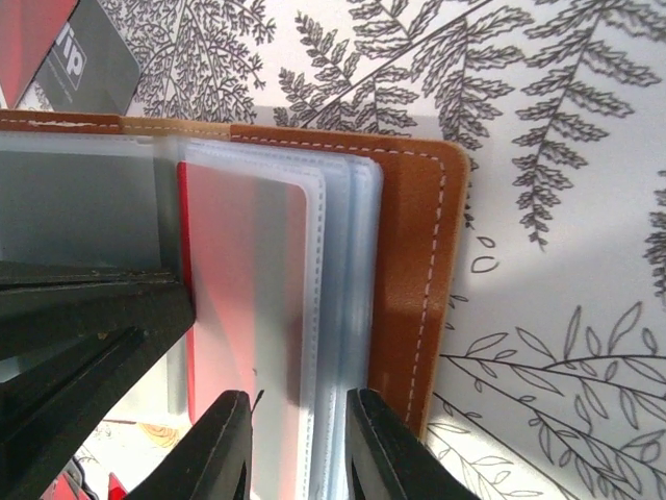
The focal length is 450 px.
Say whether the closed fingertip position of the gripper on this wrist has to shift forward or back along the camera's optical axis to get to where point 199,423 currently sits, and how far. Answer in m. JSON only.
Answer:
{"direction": "back", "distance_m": 0.021}

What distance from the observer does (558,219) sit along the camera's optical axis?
0.252ft

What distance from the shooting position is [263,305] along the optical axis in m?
0.101

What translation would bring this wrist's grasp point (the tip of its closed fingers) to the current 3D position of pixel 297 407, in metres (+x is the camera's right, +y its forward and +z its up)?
(-0.002, 0.005, -0.001)

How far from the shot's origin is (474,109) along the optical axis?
0.264ft

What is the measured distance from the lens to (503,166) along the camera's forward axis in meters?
0.080

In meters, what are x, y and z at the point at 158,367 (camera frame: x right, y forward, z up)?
(-0.054, 0.134, -0.036)

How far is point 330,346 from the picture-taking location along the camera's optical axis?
0.092m

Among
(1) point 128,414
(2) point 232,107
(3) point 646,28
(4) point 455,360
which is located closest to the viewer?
(3) point 646,28

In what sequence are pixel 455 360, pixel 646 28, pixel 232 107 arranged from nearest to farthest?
1. pixel 646 28
2. pixel 455 360
3. pixel 232 107

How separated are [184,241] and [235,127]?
0.114 feet

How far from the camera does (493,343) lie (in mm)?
87

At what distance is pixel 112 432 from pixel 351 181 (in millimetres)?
189

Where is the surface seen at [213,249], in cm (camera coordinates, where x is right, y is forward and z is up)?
(-3.0, 11.1, 0.0)

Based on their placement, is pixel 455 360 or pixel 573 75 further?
pixel 455 360

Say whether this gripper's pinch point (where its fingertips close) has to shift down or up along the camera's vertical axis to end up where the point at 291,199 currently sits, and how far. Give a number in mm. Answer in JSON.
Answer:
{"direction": "up", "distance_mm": 45}

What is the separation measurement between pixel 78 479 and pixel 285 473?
0.203 metres

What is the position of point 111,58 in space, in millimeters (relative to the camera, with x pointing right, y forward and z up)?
(-72, 139, 62)

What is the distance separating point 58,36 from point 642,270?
188mm

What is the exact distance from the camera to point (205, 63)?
116mm

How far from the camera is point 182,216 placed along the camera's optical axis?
119 millimetres

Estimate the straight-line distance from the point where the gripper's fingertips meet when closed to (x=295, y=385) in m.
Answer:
0.007

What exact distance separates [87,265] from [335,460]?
0.088 m

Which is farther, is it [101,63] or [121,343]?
[101,63]

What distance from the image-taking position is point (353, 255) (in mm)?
87

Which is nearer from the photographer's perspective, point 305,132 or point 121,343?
point 305,132
